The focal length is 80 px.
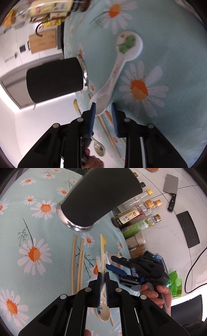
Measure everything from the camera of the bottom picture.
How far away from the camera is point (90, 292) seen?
0.074 m

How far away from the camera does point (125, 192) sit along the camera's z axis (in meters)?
0.101

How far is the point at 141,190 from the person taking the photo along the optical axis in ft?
0.326

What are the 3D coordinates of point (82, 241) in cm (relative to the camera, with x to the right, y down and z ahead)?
(-4.8, -3.0, 17.5)

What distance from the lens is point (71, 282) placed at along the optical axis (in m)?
0.128

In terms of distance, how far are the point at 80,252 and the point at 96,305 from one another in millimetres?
120

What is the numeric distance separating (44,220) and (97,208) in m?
0.110

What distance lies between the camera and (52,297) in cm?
9.1

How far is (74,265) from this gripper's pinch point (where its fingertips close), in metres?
0.060

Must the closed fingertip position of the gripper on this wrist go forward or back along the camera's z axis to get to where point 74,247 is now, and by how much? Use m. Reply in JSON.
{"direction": "forward", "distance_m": 0.023}

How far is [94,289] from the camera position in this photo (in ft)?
0.266

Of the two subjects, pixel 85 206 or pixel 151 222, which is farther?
pixel 151 222

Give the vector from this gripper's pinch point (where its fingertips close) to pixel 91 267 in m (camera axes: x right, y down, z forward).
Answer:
(-0.028, -0.006, 0.044)

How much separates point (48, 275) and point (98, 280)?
0.259 ft

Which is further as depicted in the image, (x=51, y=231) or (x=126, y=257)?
(x=126, y=257)

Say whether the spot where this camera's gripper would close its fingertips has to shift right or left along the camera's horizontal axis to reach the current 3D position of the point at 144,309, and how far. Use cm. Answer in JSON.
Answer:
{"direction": "right", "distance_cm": 3.4}

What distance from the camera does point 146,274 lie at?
0.176 metres

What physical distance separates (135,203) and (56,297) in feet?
1.485

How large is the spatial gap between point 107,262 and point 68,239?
11.8 centimetres

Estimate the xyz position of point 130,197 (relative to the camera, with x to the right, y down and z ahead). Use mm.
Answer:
(52, -111, 121)

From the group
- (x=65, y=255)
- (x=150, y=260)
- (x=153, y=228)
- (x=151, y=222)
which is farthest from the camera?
(x=153, y=228)

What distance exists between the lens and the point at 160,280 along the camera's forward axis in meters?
0.159

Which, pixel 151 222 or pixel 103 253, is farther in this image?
pixel 151 222

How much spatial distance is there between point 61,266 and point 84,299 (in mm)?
85

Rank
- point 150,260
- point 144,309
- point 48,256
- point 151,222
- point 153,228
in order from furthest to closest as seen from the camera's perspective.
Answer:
point 153,228
point 151,222
point 150,260
point 48,256
point 144,309

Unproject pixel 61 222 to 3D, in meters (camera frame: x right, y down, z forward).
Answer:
(-0.093, -0.069, 0.145)

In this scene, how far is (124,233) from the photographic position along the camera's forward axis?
0.359 meters
